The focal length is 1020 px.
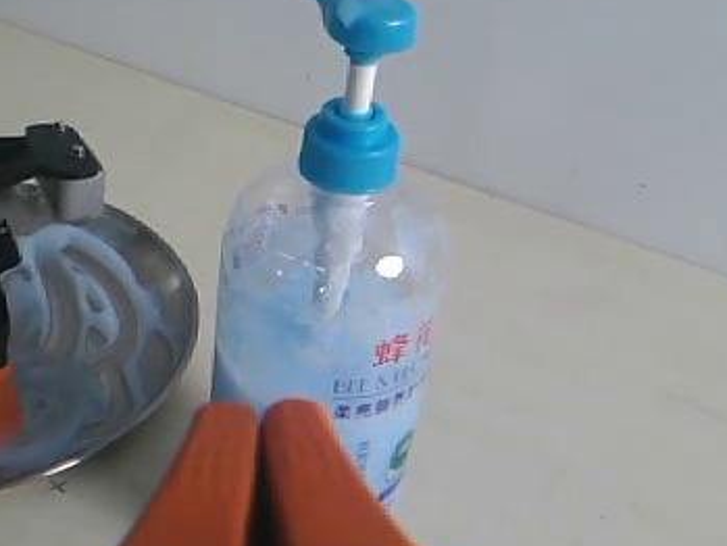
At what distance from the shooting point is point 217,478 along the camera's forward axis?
0.097 metres

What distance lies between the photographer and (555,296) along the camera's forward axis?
67.2cm

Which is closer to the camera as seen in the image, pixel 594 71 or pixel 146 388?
pixel 146 388

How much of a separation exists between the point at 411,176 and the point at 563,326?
18.1cm

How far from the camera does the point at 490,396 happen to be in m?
0.589

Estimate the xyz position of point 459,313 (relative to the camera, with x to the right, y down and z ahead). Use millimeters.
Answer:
(58, 24, 645)

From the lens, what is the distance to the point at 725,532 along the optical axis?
0.536 m

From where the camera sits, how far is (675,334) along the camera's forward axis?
657 mm

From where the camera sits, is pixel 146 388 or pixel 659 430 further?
pixel 659 430

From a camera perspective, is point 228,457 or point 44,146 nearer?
point 228,457

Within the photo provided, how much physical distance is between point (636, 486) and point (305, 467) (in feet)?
1.578

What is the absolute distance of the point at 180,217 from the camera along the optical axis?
68.8cm

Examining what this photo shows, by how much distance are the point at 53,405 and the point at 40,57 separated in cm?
41.9

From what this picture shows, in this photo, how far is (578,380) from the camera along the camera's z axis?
611mm

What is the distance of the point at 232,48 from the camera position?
0.800 metres

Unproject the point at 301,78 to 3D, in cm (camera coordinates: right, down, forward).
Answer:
(-4.8, -15.1, 78.5)

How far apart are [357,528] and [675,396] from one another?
0.552 metres

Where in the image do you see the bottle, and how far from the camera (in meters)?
(334, 301), 0.374 meters
